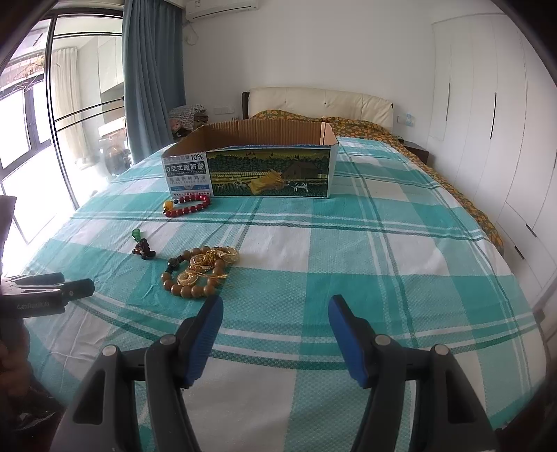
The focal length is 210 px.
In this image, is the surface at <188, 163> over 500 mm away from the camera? No.
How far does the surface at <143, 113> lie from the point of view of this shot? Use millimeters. About 1330 mm from the camera.
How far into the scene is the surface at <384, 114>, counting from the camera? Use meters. I'd estimate 1.89 m.
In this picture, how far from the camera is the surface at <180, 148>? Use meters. 0.37 m.
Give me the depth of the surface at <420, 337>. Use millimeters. Depth: 138 mm.
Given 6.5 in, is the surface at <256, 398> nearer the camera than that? Yes.
